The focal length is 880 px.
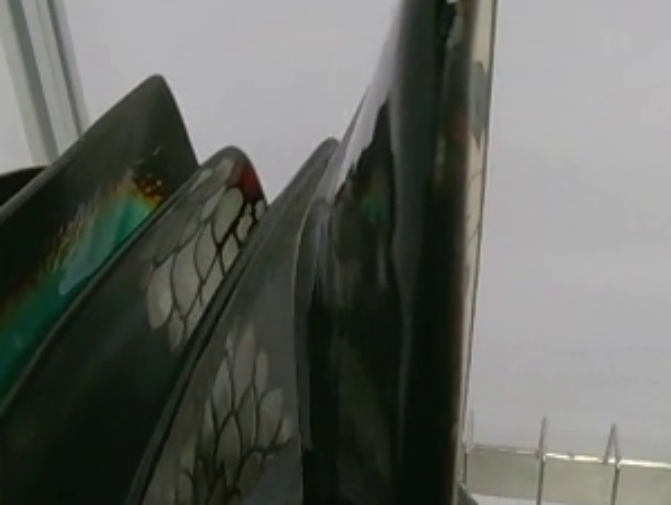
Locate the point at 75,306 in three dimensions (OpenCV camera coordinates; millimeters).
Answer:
(-58, 12, 198)

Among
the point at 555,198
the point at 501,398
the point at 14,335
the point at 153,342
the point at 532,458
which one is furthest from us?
the point at 501,398

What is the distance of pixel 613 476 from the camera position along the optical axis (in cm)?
35.4

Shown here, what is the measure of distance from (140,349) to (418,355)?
16.1 centimetres

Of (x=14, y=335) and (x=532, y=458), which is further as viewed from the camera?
(x=532, y=458)

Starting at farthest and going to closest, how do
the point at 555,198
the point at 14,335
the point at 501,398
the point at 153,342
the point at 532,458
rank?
the point at 501,398 → the point at 555,198 → the point at 532,458 → the point at 153,342 → the point at 14,335

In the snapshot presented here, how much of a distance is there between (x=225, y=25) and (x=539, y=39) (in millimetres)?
180

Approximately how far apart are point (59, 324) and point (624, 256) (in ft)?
1.402

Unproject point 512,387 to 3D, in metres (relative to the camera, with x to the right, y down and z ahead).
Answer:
(0.124, 0.094, 0.607)

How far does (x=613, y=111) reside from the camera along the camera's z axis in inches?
19.98

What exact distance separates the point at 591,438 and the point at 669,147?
0.220 meters

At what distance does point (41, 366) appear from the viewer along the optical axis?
0.185 m

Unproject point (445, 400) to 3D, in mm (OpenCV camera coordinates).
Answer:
(10, 14, 80)

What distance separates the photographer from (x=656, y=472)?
0.348m

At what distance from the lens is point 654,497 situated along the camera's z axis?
0.352 meters

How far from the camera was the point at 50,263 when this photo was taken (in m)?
0.228

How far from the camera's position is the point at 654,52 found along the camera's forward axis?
0.489 metres

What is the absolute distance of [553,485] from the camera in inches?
14.28

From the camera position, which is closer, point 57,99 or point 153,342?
point 153,342

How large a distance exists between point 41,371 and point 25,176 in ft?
0.222

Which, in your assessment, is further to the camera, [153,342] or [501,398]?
[501,398]

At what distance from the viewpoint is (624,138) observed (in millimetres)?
513

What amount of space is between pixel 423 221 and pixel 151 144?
8.48 inches
